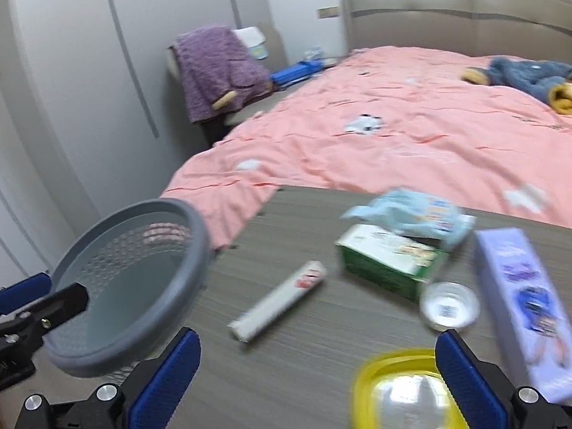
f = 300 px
[request] To end up at the small carton seen at [398, 263], should the long purple cartoon-rabbit box seen at [536, 338] be nudged left or right?
1: left
2: right
[reply] 1: left
[request] To place the grey perforated basket seen at [140, 263] at the yellow lid, which direction across the image would it travel, left or right?
1: left
2: right
[reply] 2: right
[request] Which way does the small carton seen at [398, 263] need to move relative to the camera to reach the grey perforated basket seen at [140, 263], farther or closer?
1: farther
2: closer
[reply] 1: farther
[request] Depth relative to the camera, the grey perforated basket seen at [140, 263] vs the long purple cartoon-rabbit box seen at [536, 338]: closer or farther?
1: closer
2: farther
[reply] 2: farther
[request] Is the grey perforated basket seen at [140, 263] a place that the yellow lid reaches by moving closer to the camera or farther from the camera?
1: farther
2: closer
[reply] 1: farther
